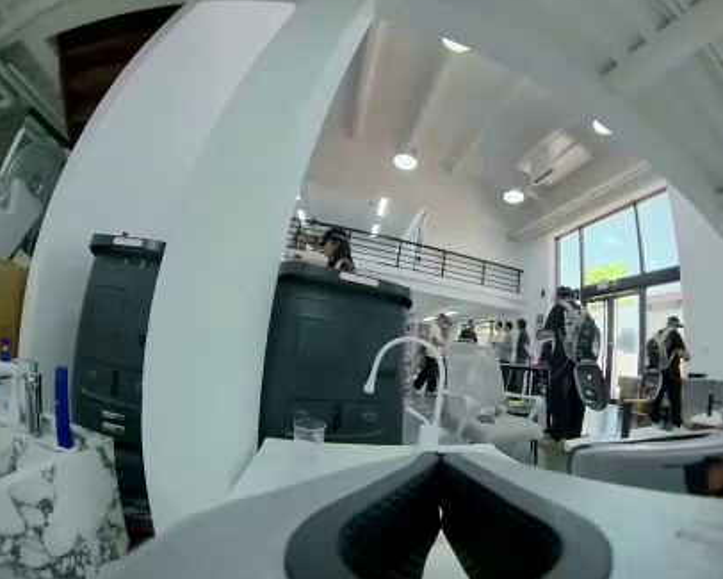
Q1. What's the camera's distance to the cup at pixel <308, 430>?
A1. Its depth is about 0.627 meters.

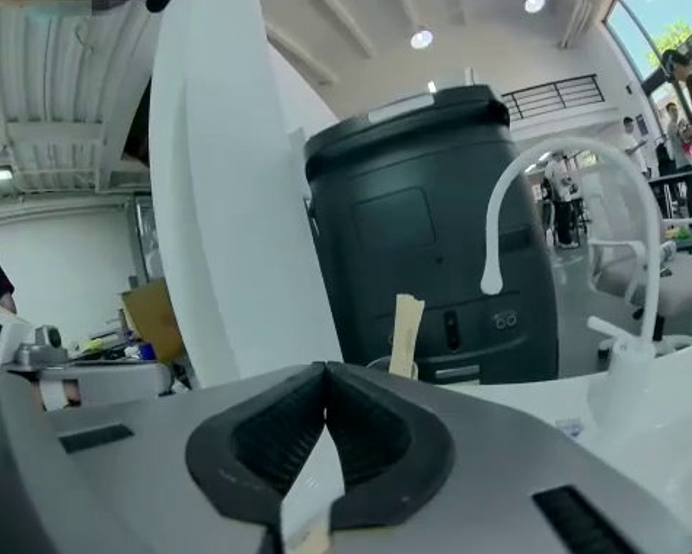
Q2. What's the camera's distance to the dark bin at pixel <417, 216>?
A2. Its depth is about 0.426 meters.

